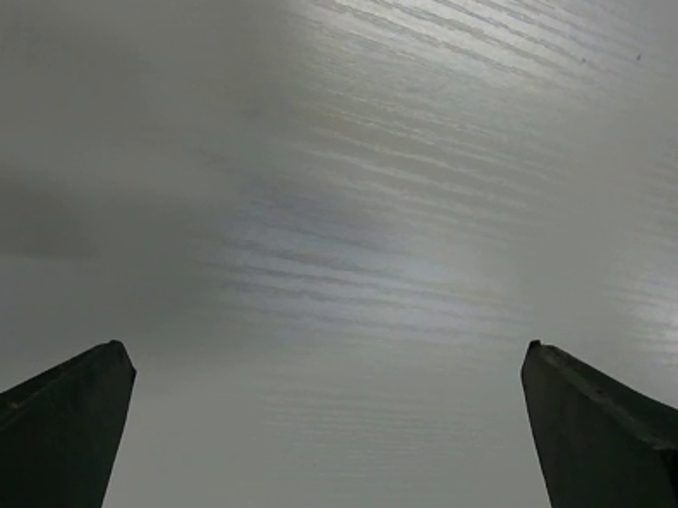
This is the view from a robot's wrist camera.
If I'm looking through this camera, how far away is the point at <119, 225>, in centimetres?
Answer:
16.7 cm
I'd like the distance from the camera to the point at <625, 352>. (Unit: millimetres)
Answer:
236 mm
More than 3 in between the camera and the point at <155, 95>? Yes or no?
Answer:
Yes
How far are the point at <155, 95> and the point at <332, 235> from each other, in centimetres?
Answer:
5.8 cm
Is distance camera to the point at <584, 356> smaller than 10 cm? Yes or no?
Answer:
No
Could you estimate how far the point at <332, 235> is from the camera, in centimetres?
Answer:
18.4 cm
